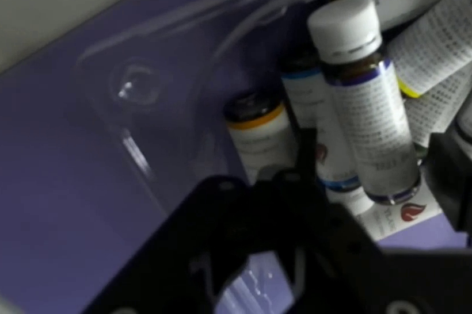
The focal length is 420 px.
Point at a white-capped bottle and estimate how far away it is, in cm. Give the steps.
Pixel: (344, 22)
Edges: (336, 111), (399, 91)
Size in pixels = √((399 - 336)² + (111 - 91)²) = 66 px
Actual size ≈ 2.1 cm
Depth = focal length · actual size / size in pixels = 420 · 2.1 / 66 = 13.4 cm
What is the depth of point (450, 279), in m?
0.088
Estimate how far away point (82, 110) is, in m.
0.166
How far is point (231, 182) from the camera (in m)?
0.118
